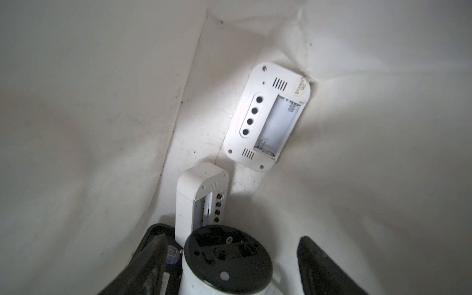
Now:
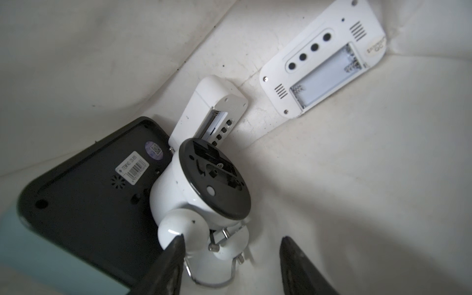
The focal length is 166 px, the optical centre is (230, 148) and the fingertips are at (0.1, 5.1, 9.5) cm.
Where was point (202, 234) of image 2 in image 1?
out of view
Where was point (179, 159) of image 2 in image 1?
[186, 262]
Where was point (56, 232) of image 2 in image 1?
out of view
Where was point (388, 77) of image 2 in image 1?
[322, 102]
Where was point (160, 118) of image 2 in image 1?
[166, 217]
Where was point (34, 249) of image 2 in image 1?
out of view
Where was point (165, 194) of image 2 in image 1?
out of view
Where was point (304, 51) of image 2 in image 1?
[249, 117]
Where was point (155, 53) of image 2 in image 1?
[136, 180]
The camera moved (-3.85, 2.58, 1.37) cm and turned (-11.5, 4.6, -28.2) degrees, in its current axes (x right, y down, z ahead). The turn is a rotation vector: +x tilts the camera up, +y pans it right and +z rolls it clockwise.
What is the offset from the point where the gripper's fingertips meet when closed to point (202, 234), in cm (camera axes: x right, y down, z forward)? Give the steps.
Match in image 1: out of view, so can't triangulate
Depth ≈ 11.0 cm
Right of the camera ≈ -1.8 cm
Down from the camera ≈ 5.3 cm
From the fingertips = (right, down, depth) - fingertips = (-1.8, 5.3, 11.0) - (0.1, 5.1, 9.5) = (-1.9, 0.2, 1.5) cm
If I closed now, would that point be between the fingertips? maybe
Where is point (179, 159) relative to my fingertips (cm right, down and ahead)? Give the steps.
Match in image 1: (186, 262)
Lens distortion: small, but non-square pixels can throw off triangulation
Depth ≈ 13.0 cm
Right of the camera = (x - centre x) * depth / focal length = (179 - 230) * 13.0 / 166 = -4.0 cm
Down from the camera = (y - centre y) * depth / focal length = (159 - 148) * 13.0 / 166 = 0.9 cm
From the fingertips = (right, down, depth) - fingertips = (-4.0, 0.9, 13.0) - (0.1, 5.1, 9.5) = (-4.1, -4.2, 3.5) cm
If I closed now, would that point be between the fingertips? no
